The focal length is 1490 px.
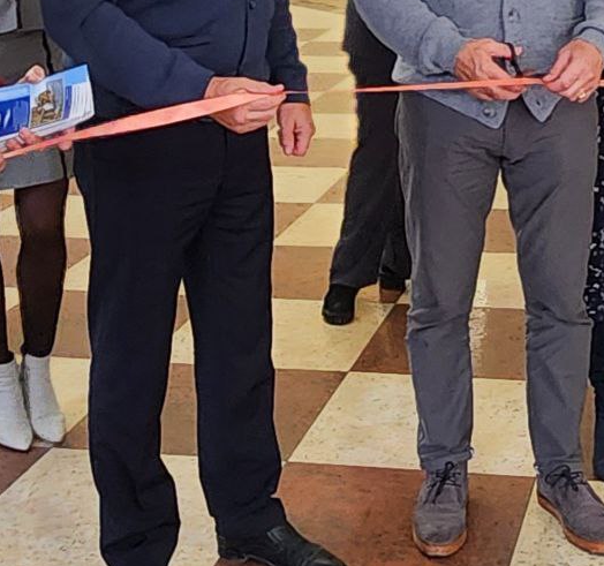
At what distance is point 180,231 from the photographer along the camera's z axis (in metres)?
2.64

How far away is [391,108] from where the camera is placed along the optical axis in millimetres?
4429

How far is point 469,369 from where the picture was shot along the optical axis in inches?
118

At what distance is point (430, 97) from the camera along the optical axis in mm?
2872

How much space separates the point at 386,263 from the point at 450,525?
1793 mm

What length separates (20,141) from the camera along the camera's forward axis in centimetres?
234

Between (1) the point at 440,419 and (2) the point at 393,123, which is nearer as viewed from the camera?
(1) the point at 440,419

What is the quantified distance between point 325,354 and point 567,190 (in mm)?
1468

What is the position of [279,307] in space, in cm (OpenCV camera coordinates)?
(-7, 7, 468)

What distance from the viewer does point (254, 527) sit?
2956 mm

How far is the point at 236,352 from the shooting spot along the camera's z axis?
2.83 metres

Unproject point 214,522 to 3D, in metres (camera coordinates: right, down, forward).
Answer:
(-0.18, 0.49, 3.12)

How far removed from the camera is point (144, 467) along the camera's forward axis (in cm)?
275

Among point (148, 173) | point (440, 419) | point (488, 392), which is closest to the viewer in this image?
point (148, 173)

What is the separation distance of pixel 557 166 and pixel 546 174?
0.08 ft

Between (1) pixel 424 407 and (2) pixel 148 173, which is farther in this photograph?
(1) pixel 424 407

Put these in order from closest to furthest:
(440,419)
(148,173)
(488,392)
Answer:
(148,173) < (440,419) < (488,392)

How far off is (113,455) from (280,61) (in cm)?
81

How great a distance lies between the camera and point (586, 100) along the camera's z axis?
2.88 m

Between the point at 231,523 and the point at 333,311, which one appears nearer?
the point at 231,523

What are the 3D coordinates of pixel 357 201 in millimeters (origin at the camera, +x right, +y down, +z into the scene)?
(168, -247, 4492)

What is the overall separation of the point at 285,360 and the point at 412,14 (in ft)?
5.32

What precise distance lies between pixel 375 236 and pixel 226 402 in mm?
1672
